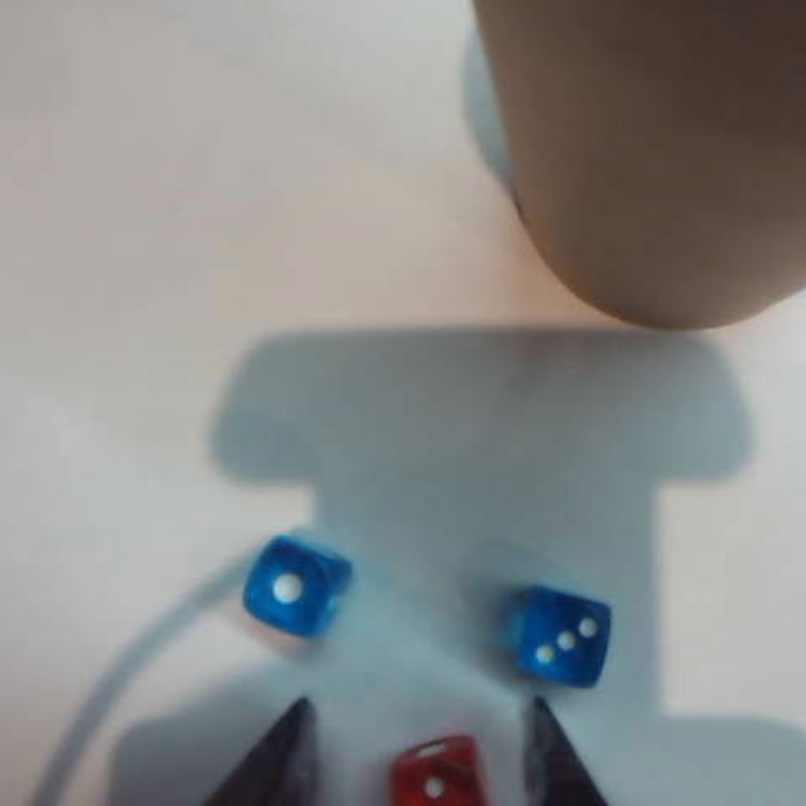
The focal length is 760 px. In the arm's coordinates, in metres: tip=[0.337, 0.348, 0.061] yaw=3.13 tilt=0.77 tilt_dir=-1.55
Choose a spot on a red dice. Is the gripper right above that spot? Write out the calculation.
Red dice: at (437, 773)
Going straight down, the gripper lands at: (438, 675)
Error right in the image ≈ 0.001 m
Error up in the image ≈ -0.013 m
Image right, in the arm's axes = (cos(yaw), sin(yaw)) = (cos(3.13), sin(3.13)) = (-1.000, 0.012)
Image up, in the arm's axes = (-sin(yaw), cos(yaw)) = (-0.012, -1.000)
Move = error right · image right + error up · image up = 0.001 · (-1.000, 0.012) + (-0.013) · (-0.012, -1.000) = (-0.001, 0.013) m
Goal = tip + move = (0.337, 0.348) + (-0.001, 0.013) = (0.336, 0.361) m
Length of the move = √((-0.001)² + 0.013²) = 0.013 m
Lined up (within 0.02 m)? 0.013 < 0.02, so yes
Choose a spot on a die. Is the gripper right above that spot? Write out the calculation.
Die: at (299, 578)
Going straight down, the gripper lands at: (438, 675)
Error right in the image ≈ -0.018 m
Error up in the image ≈ 0.014 m
Image right, in the arm's axes = (cos(yaw), sin(yaw)) = (cos(3.13), sin(3.13)) = (-1.000, 0.012)
Image up, in the arm's axes = (-sin(yaw), cos(yaw)) = (-0.012, -1.000)
Move = error right · image right + error up · image up = -0.018 · (-1.000, 0.012) + 0.014 · (-0.012, -1.000) = (0.018, -0.014) m
Goal = tip + move = (0.337, 0.348) + (0.018, -0.014) = (0.355, 0.334) m
Length of the move = √(0.018² + (-0.014)²) = 0.023 m
Lined up (within 0.02 m)? 0.023 ≥ 0.02, so no
